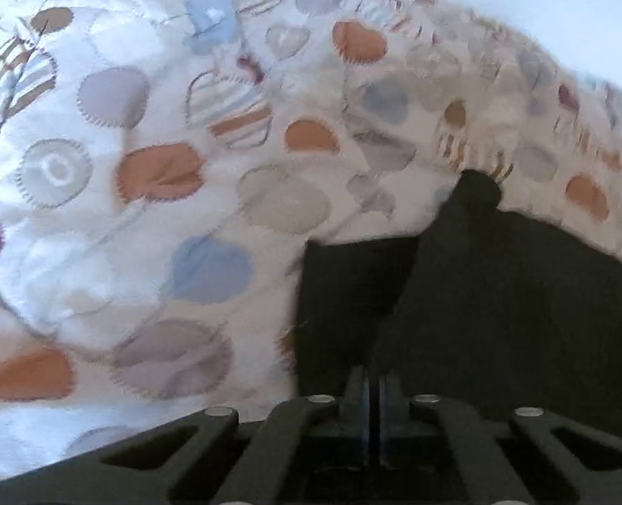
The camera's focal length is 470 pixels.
- Which one is more in the foreground, the black garment located at (526, 309) or the spot at (509, 80)?
- In the comparison between the black garment located at (526, 309) and the spot at (509, 80), the closer to the camera is the black garment located at (526, 309).
- Which object, the spot at (112, 353) or the spot at (604, 348), has more distance to the camera?
- As for the spot at (112, 353) and the spot at (604, 348), the farther away is the spot at (604, 348).
- Distance between the black garment located at (526, 309) and the spot at (509, 80) please
Use centimeters.
- The spot at (509, 80) lies at a distance from the black garment located at (526, 309) of about 33cm.
- depth of the spot at (341, 336)
Use centimeters.
- Relative to the camera, the spot at (341, 336) sits at a depth of 26cm.
- Would you say the spot at (322, 262) sits under 20cm away from the camera? (yes/no)
- No
- I need to know if the spot at (323, 289) is closer than 22cm to the camera. (yes/no)
- No
- Please report the distance between the lens and the spot at (454, 370). Use centimeters.
- Looking through the camera, the spot at (454, 370) is about 26cm away.
